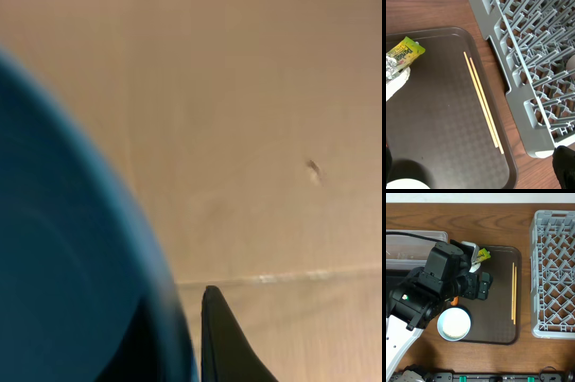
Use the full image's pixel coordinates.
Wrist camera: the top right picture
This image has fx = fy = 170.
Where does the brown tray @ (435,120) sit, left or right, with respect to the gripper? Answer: Confirmed: left.
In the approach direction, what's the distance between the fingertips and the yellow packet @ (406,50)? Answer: Something like 29.6 cm.
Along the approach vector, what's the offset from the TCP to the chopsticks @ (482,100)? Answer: 29.1 cm or so.
